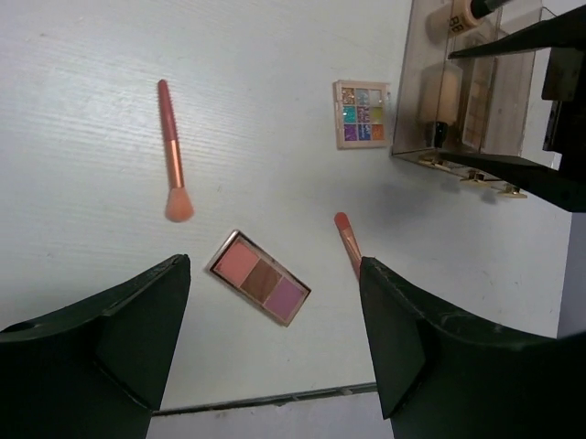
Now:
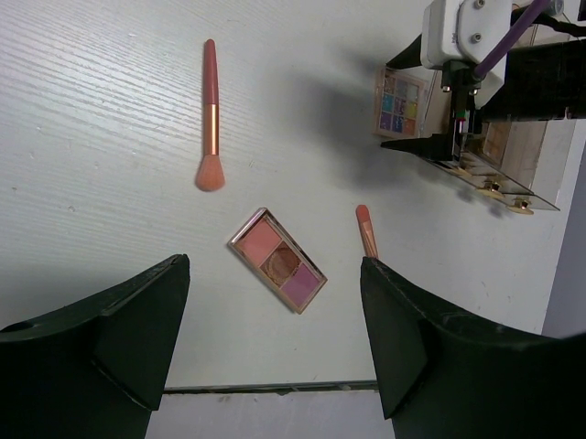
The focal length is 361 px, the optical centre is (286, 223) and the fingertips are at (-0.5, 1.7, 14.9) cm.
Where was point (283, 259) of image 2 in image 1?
[263, 276]
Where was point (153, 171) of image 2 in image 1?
[123, 210]
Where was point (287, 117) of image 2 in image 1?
[249, 141]
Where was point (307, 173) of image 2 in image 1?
[277, 191]
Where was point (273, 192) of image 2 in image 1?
[244, 214]
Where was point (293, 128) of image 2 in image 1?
[257, 151]
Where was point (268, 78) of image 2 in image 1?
[226, 105]
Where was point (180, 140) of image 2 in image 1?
[146, 178]
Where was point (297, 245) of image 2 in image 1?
[275, 261]
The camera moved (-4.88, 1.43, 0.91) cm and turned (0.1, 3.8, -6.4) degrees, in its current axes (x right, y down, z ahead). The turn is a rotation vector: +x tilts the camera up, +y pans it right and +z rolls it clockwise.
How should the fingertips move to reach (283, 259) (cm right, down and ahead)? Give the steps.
Match in image 1: (263, 276)
Lens distortion: small
Without the rotation = (263, 276) rotated by (-0.1, -3.8, 6.4) degrees = (233, 273)
Parallax in x = 233 - 283 = -50 px
Pixels from centre = 233 - 286 = -53 px
Depth = (focal length * move right - pixels from centre * move ahead) / parallax = (361 * (-4.88) - (-53) * 0.91) / (-50) = (-1761.68 - (-48.23)) / (-50) = -1713.45 / (-50) = 34.3 cm
Right of the camera = (x - centre x) * depth / focal length = (283 - 286) * 34.3 / 361 = -0.3 cm
Down from the camera = (y - centre y) * depth / focal length = (259 - 223) * 34.3 / 361 = 3.4 cm
From the fingertips = (right, down, depth) - fingertips = (-0.3, 3.4, 34.3) - (-0.5, 1.7, 14.9) = (0.2, 1.7, 19.4) cm
If I closed now, would that point be between the fingertips? no
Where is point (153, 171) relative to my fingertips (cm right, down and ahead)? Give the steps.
Match in image 1: (123, 210)
Lens distortion: small
Without the rotation = (123, 210) rotated by (-0.1, -3.8, 6.4) degrees = (96, 190)
Parallax in x = 96 - 153 = -57 px
Pixels from centre = 96 - 286 = -190 px
Depth = (focal length * move right - pixels from centre * move ahead) / parallax = (361 * (-4.88) - (-190) * 0.91) / (-57) = (-1761.68 - (-172.9)) / (-57) = -1588.78 / (-57) = 27.9 cm
Right of the camera = (x - centre x) * depth / focal length = (153 - 286) * 27.9 / 361 = -10.3 cm
Down from the camera = (y - centre y) * depth / focal length = (171 - 223) * 27.9 / 361 = -4.0 cm
From the fingertips = (right, down, depth) - fingertips = (-10.3, -4.0, 27.9) - (-0.5, 1.7, 14.9) = (-9.8, -5.7, 13.0) cm
If I closed now, would that point be between the fingertips? no
